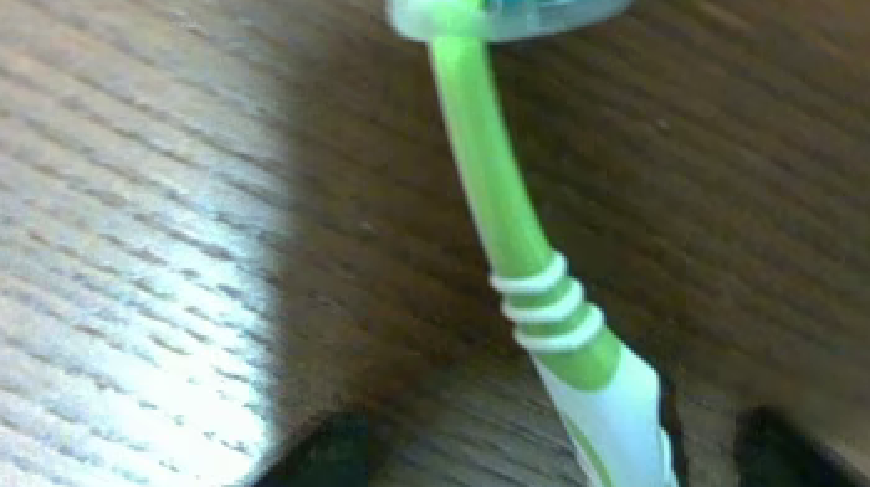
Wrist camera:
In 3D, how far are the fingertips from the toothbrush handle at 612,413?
1.5 cm
